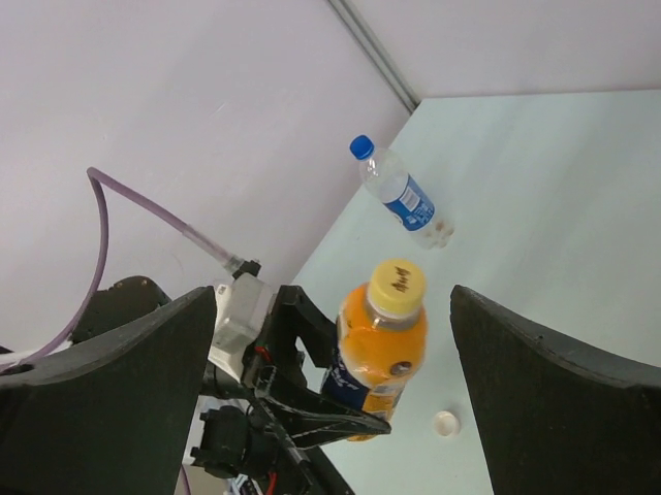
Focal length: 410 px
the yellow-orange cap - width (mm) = 28
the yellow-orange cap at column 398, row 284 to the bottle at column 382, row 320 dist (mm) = 24
